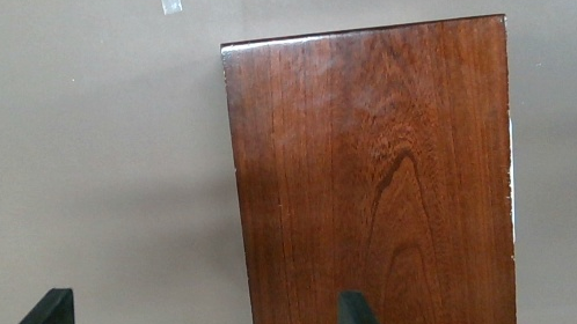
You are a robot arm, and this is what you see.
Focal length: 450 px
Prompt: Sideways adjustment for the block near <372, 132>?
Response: right 133 mm

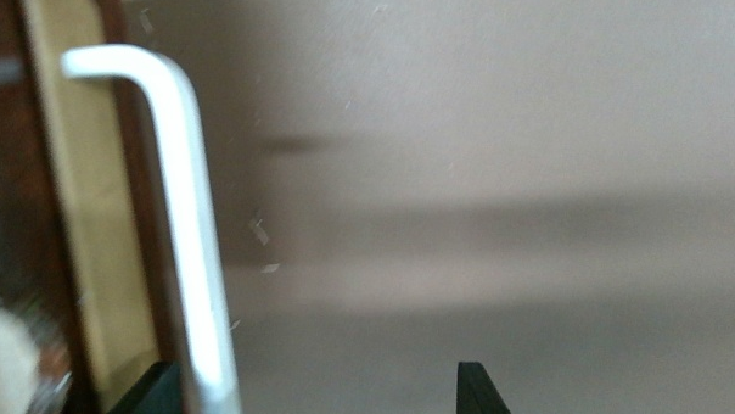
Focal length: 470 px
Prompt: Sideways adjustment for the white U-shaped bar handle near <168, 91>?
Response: left 42 mm

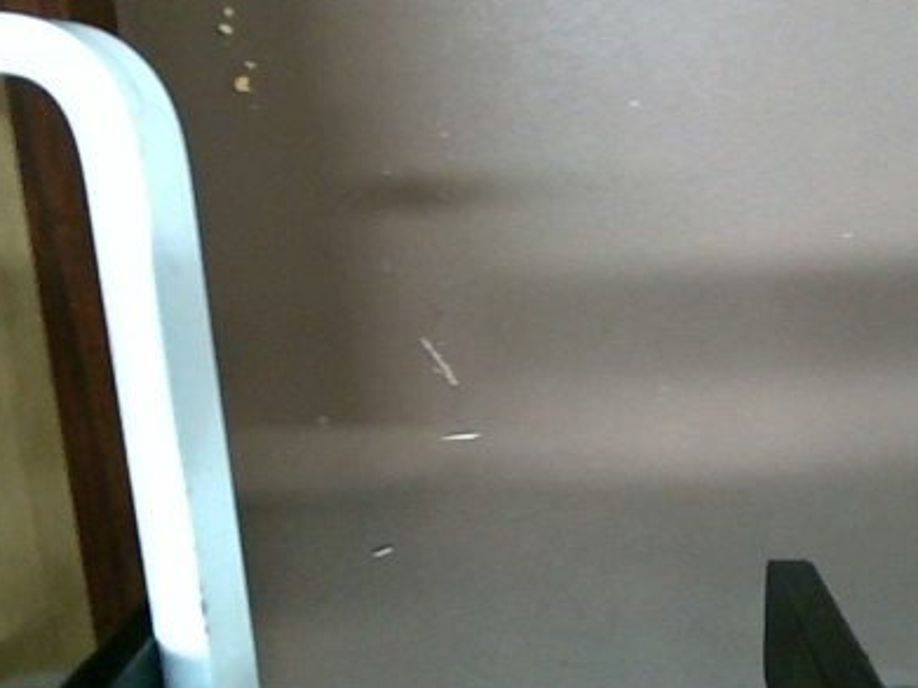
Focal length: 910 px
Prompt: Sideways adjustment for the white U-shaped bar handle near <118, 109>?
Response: left 45 mm

